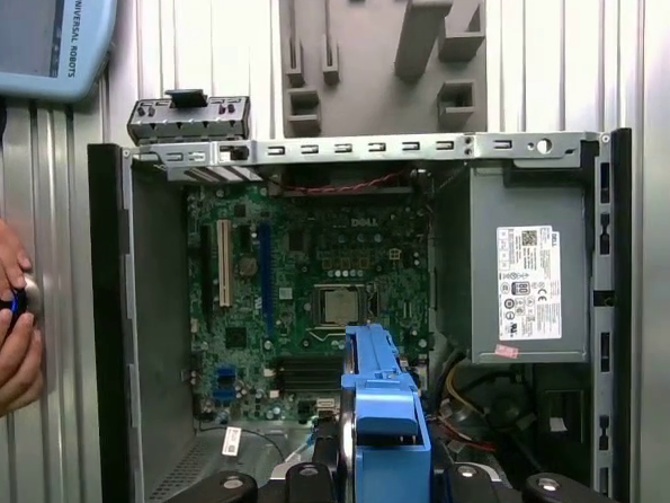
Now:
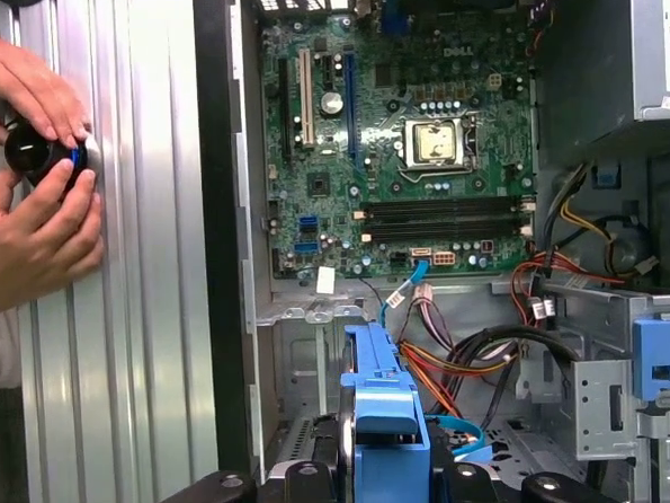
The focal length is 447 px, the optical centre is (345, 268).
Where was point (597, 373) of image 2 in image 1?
out of view
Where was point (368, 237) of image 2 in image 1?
[277, 392]
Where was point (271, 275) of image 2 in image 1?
[193, 416]
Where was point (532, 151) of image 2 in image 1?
[428, 314]
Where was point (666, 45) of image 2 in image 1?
[499, 301]
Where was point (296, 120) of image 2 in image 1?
[215, 280]
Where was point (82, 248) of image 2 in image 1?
[18, 389]
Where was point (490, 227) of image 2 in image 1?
hidden
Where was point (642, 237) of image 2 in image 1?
[526, 393]
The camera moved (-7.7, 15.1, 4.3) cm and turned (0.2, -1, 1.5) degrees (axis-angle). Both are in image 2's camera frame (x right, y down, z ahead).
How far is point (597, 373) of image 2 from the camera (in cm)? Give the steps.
In image 1: out of view, so can't triangulate
Estimated depth ≈ 26.4 cm
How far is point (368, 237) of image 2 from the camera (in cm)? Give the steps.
In image 1: (277, 392)
Lens distortion: small
Without the rotation = (277, 392) rotated by (-0.2, 1, -1.5) degrees = (288, 395)
Parallax in y = 395 - 237 = 158 px
Pixels from centre = 395 - 268 = 127 px
Depth = (focal length · move down - pixels from centre · move ahead) / parallax = (447 · 15.1 - 127 · 4.3) / 158 = (6749.7 - 546.1) / 158 = 6203.6 / 158 = 39.3 cm
